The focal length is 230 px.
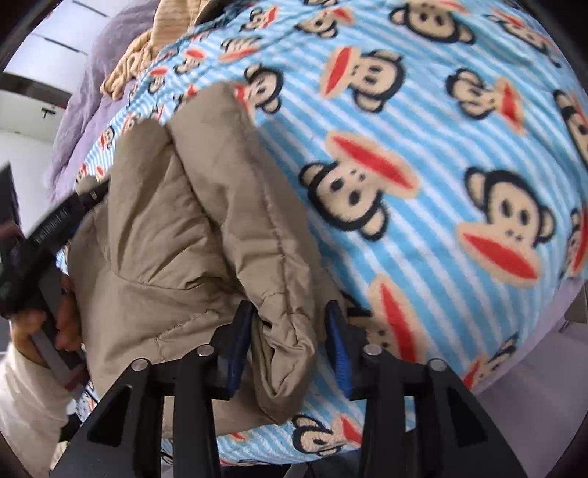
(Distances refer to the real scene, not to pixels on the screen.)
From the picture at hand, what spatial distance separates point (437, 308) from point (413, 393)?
63mm

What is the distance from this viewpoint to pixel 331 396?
0.454ft

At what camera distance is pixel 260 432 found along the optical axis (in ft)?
0.533

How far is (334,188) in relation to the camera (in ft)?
0.508

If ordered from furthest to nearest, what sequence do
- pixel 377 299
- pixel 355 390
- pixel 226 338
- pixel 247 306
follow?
pixel 377 299, pixel 247 306, pixel 226 338, pixel 355 390

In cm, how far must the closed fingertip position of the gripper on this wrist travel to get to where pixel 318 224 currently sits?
6.6

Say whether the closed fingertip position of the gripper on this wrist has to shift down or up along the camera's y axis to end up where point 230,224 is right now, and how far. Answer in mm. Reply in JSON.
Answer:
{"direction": "up", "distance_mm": 51}

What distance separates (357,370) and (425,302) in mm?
71

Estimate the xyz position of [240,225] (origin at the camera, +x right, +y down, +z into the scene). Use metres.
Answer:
(-0.025, -0.013, 0.115)

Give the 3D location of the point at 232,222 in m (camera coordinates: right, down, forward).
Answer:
(-0.030, -0.015, 0.116)

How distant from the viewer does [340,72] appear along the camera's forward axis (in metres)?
0.145

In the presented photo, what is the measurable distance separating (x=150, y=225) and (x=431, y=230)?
0.570 ft

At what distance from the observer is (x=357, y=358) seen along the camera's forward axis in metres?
0.075

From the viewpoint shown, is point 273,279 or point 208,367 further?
point 273,279

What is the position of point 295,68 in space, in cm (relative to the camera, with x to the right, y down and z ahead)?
(0.6, -17.0, 16.0)

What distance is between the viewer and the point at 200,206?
0.446 ft

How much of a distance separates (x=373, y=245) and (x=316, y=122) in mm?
107

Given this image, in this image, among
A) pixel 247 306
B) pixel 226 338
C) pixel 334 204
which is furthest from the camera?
pixel 334 204

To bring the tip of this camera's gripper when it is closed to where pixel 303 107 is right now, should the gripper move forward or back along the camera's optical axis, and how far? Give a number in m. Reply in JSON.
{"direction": "forward", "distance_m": 0.035}

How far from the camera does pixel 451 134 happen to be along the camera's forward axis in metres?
0.108

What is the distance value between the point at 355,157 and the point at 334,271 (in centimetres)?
8.3

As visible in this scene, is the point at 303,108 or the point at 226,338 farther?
the point at 303,108

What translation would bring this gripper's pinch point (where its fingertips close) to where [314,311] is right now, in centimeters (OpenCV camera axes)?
(1.2, -0.7, -2.1)

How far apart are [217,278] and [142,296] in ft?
0.180

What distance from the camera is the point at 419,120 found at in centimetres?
12.0

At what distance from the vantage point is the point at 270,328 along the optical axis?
0.107 m

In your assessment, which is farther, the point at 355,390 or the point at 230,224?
the point at 230,224
